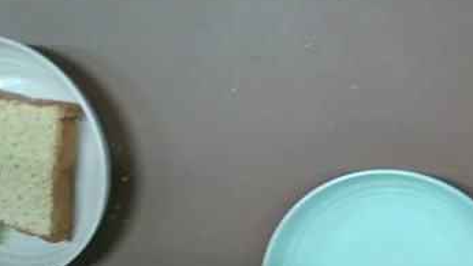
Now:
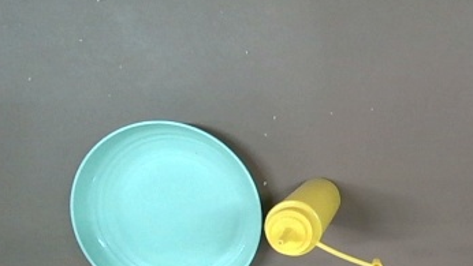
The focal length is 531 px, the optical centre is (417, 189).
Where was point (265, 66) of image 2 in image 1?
out of view
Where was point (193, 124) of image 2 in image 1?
[444, 180]
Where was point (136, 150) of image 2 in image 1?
[355, 203]
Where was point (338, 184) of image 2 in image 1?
out of view
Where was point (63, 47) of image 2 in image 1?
[282, 51]
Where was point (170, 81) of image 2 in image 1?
[417, 113]
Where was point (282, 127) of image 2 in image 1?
out of view
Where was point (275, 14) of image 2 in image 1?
out of view
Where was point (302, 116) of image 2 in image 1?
out of view
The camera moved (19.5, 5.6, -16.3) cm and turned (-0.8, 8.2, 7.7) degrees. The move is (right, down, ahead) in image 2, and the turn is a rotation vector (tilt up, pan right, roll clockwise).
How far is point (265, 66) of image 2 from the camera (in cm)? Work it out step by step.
Match in image 1: out of view, so can't triangulate
Depth by eye: about 55.0 cm
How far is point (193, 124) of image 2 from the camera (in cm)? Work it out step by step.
Match in image 1: (444, 180)
Lens distortion: small
With the camera's turn undone = (444, 180) rotated by (0.8, -8.2, -7.7) degrees = (366, 174)
Shift in x = 366 - 193 = 173 px
Pixels from centre = 366 - 417 = -51 px
Depth = (focal length * move right - pixels from centre * move ahead) / shift = (531 * 19.5 - (-51) * (-16.3)) / 173 = (10354.5 - 831.3) / 173 = 9523.2 / 173 = 55.0 cm
